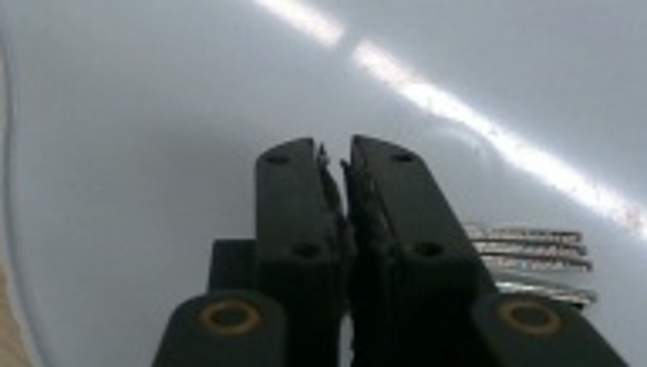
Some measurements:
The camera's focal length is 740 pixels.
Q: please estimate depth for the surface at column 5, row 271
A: The camera is 13.5 cm from the surface at column 5, row 271.
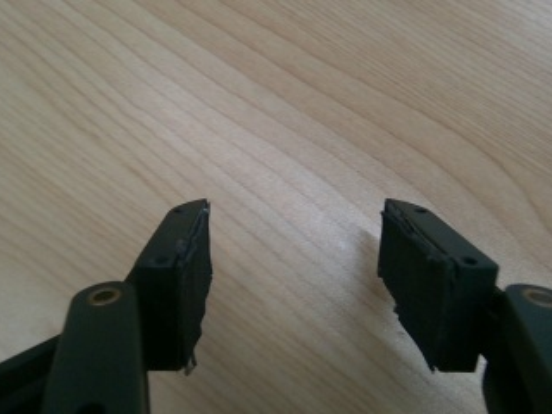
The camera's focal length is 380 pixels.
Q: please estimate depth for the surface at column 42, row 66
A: The camera is 14.6 cm from the surface at column 42, row 66.
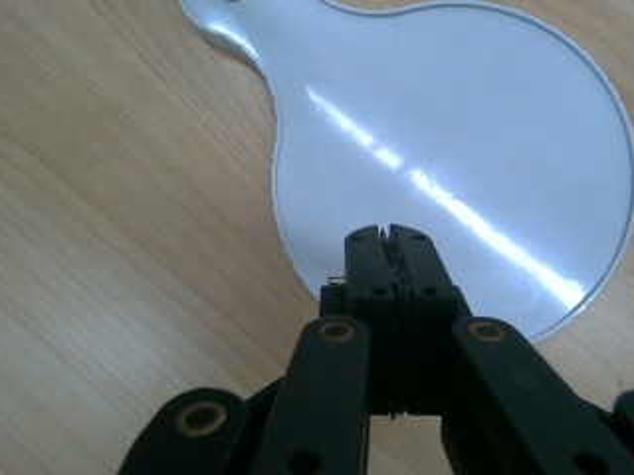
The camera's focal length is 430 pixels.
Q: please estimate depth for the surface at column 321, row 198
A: The camera is 20.7 cm from the surface at column 321, row 198.
